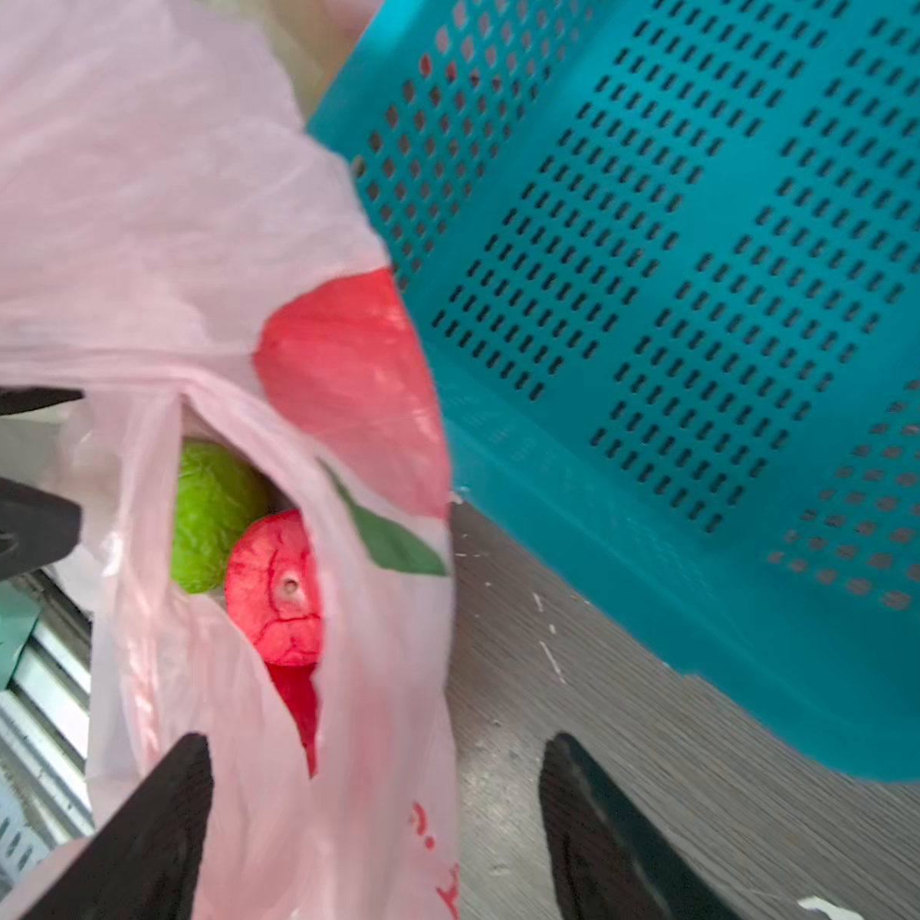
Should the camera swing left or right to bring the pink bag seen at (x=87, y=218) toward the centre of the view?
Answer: Left
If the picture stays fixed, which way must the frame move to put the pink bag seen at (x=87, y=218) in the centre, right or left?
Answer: Left
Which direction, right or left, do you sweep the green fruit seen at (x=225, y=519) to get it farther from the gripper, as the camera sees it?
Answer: Left
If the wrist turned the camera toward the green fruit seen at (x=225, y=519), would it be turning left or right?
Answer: Left
